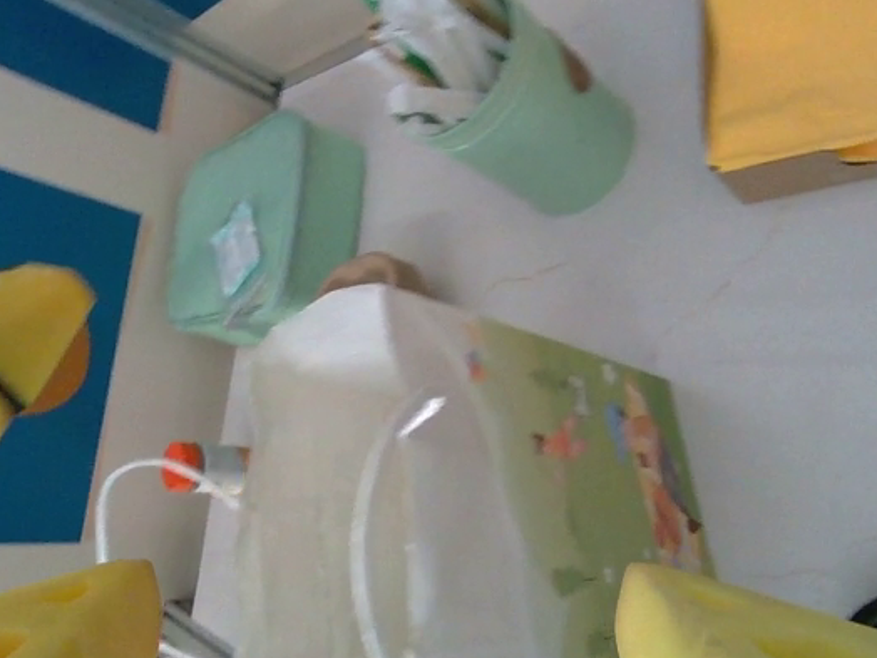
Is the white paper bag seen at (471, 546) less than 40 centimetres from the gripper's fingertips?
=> Yes
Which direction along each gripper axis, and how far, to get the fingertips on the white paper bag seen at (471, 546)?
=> Right 3.2 centimetres, then down 10.4 centimetres, then forward 12.3 centimetres
